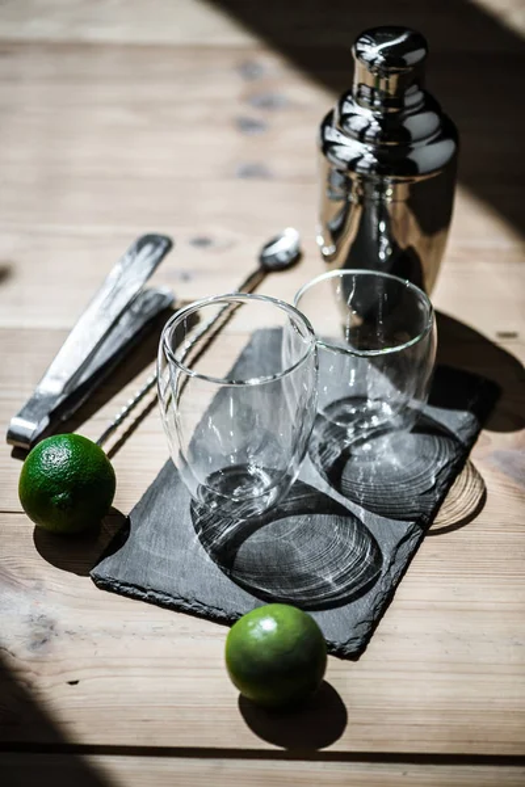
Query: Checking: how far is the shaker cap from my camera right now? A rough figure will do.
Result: 98 centimeters
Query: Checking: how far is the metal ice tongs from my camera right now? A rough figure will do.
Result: 100 centimeters
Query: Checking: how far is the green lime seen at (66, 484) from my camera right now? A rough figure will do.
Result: 89 centimeters
